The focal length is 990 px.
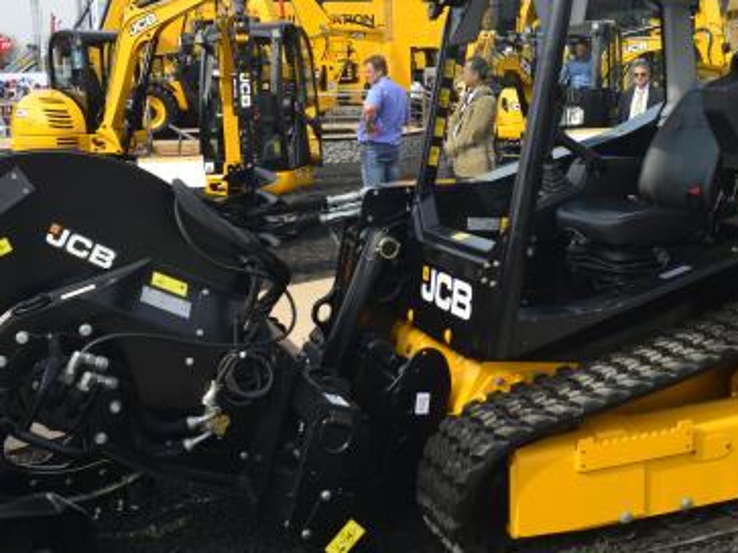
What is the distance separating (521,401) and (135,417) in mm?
1236

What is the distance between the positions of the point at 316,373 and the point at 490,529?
2.69ft

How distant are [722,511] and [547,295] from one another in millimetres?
1009

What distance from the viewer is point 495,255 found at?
10.8 ft

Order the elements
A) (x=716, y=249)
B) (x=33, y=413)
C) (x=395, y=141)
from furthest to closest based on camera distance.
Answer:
(x=395, y=141) → (x=716, y=249) → (x=33, y=413)

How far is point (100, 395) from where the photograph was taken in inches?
120

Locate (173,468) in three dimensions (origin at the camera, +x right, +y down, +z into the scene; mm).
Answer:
(-621, 613, 3226)

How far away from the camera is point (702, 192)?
11.8 feet

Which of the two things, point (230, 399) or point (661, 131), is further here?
point (661, 131)

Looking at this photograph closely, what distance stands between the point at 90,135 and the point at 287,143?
233cm

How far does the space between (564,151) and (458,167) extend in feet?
2.05

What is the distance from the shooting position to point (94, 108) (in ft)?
41.3

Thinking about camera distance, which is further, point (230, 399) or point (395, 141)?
point (395, 141)

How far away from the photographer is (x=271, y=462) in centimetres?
333

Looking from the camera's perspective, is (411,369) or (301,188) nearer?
(411,369)

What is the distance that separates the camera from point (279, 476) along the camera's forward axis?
3322mm

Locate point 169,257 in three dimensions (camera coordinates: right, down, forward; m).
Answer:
(-0.64, -0.06, 3.24)

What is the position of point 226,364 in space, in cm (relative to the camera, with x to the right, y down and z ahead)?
(-45, 28, 317)

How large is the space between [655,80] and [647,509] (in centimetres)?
219

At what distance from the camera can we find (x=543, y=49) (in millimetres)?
3080

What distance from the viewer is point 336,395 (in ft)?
10.7

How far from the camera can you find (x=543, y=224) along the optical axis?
12.7 ft

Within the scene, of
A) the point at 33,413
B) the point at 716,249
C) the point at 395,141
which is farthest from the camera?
the point at 395,141
